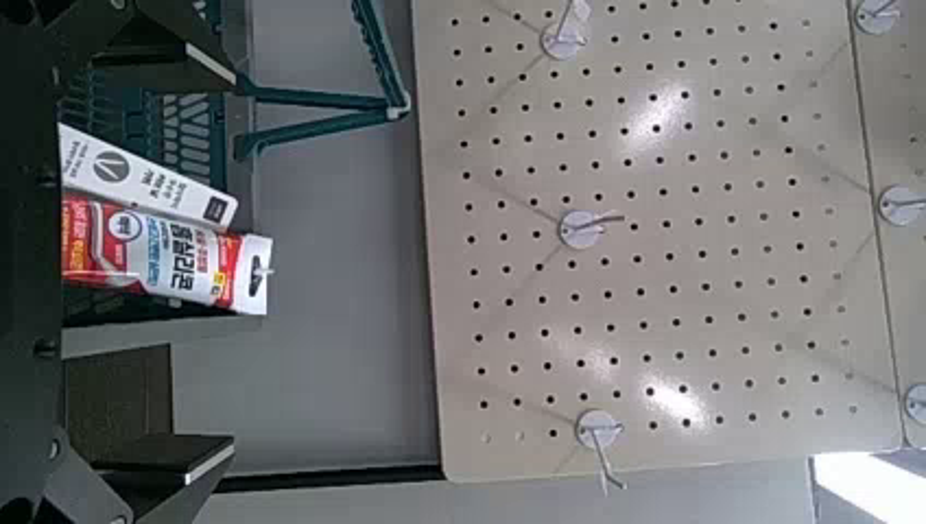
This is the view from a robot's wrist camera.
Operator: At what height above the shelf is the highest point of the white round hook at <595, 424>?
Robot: 1.4 in
